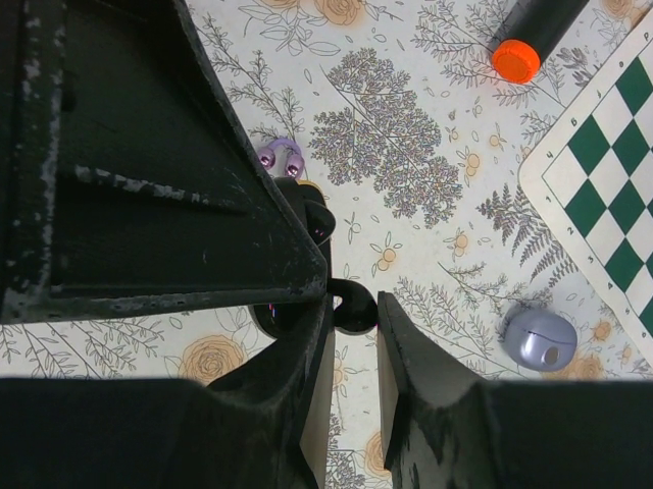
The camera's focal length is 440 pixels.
From where the picture was taken, the spot at column 581, row 219 is about 360 mm away.
The distance from the camera to the spot at column 370, row 167 comes out to 294 mm.
Checking the spot at column 630, row 320 against the spot at column 31, row 362, the farther from the camera turns out to be the spot at column 630, row 320.
